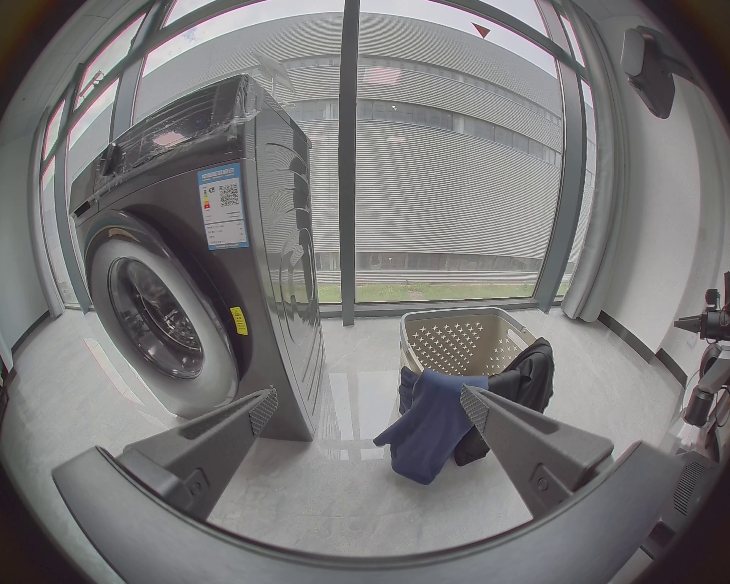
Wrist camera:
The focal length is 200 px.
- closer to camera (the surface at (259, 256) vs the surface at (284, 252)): The surface at (259, 256)
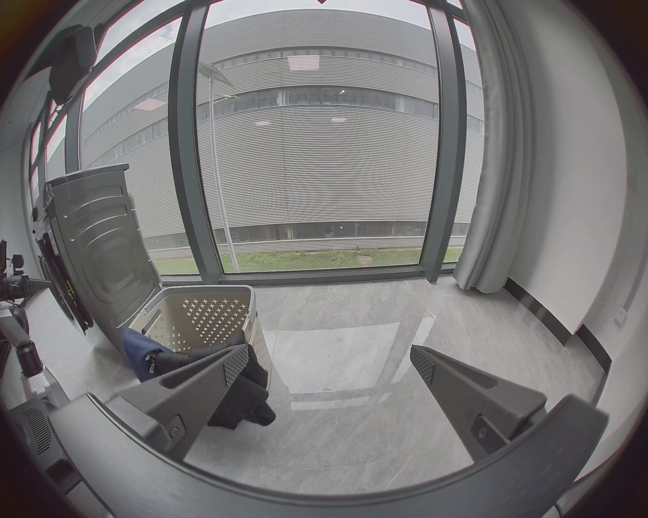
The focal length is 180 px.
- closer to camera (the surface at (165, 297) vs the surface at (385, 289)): The surface at (165, 297)
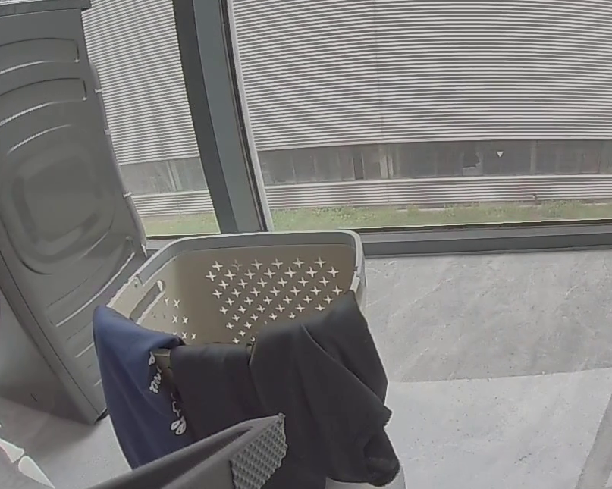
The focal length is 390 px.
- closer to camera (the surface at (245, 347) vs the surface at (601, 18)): The surface at (245, 347)
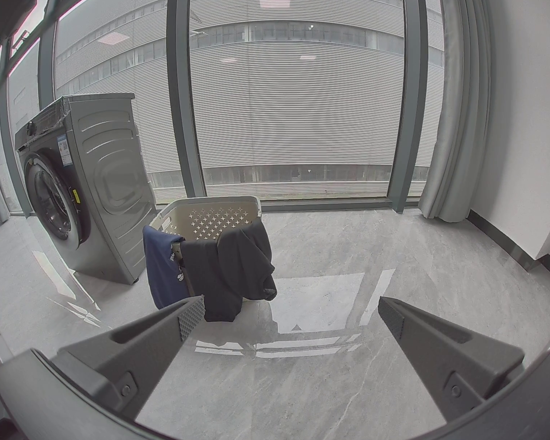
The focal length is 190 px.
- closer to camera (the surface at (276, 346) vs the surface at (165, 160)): The surface at (276, 346)
